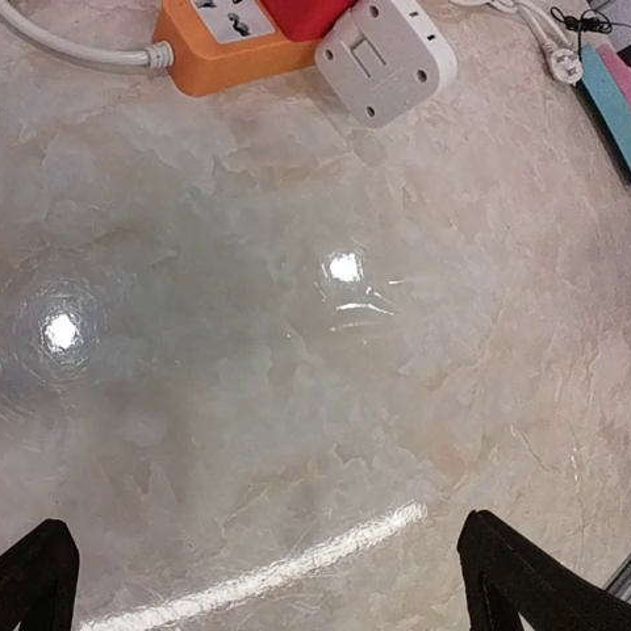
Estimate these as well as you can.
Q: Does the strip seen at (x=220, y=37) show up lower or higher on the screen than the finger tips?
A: higher
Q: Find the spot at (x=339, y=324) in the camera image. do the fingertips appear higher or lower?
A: lower
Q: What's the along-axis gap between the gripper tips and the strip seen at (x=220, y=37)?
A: 16.7 cm
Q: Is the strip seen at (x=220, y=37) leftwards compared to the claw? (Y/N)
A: Y
